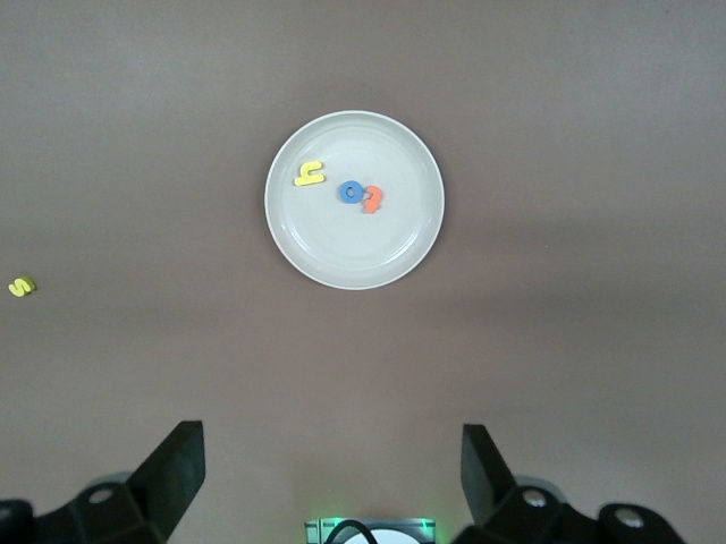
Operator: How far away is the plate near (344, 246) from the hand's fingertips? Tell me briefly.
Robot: 36.7 cm, roughly.
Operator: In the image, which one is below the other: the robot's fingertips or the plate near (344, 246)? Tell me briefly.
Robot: In the image, the robot's fingertips are below the plate near (344, 246).
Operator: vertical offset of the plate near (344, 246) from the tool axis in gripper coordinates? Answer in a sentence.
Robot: Shift 5.0 cm up.
